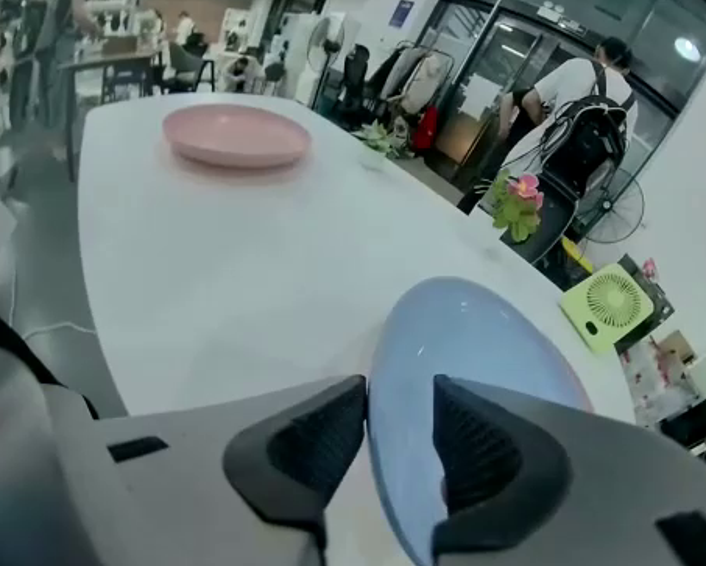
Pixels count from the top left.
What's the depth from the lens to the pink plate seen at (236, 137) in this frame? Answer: 362 mm
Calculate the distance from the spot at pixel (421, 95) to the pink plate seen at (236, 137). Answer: 3505 mm
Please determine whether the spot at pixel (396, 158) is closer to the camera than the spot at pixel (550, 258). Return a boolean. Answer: False
